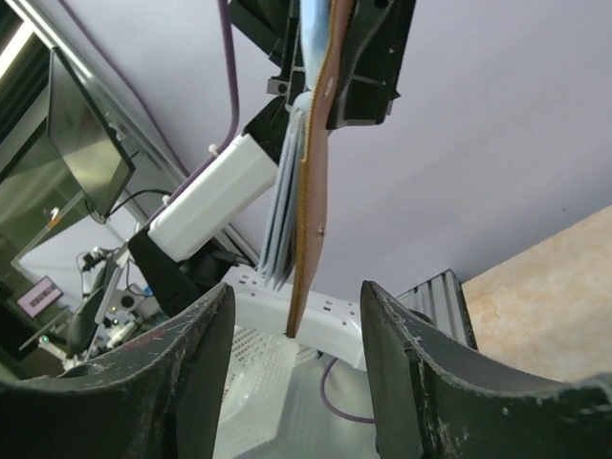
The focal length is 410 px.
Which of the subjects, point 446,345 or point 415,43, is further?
point 415,43

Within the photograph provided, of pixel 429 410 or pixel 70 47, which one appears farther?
pixel 70 47

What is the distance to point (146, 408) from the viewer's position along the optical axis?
0.066m

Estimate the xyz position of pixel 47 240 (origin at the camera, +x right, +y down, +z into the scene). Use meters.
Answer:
(-2.207, 0.093, 3.516)

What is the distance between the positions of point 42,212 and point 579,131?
4635 mm

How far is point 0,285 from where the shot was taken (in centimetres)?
423.7

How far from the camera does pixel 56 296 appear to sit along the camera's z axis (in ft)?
11.169

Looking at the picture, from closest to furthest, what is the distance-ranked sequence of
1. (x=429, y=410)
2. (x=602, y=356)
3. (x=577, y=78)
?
1. (x=429, y=410)
2. (x=602, y=356)
3. (x=577, y=78)

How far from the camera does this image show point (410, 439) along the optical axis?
82 mm

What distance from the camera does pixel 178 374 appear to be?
3.21 inches

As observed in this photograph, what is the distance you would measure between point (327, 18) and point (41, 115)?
457.6 cm

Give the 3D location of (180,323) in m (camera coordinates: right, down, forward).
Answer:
(-0.031, 0.023, 0.101)

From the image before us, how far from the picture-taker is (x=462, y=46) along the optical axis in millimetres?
607

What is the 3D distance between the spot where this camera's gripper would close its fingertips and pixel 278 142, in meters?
0.241

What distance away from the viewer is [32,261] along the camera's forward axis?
3.455 metres

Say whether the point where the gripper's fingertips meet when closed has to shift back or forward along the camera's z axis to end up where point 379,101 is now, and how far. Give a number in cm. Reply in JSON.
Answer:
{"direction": "forward", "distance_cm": 8.9}

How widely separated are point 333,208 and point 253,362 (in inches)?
16.30

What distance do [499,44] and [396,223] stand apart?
0.322m

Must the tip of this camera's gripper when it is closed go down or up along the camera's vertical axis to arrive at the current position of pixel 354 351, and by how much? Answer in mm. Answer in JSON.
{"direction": "down", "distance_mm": 115}

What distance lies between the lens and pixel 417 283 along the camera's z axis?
0.795 m

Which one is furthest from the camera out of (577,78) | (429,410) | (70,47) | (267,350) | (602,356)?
(267,350)

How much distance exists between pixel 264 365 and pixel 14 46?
3466 millimetres

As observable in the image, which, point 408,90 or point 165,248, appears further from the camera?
point 408,90

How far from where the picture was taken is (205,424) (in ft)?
0.338

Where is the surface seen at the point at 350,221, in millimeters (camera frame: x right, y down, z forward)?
(82, -15, 767)

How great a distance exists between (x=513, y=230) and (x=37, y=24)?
883 millimetres

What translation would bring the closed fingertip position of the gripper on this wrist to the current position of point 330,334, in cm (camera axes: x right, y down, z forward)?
(3.0, 9.6, 31.3)
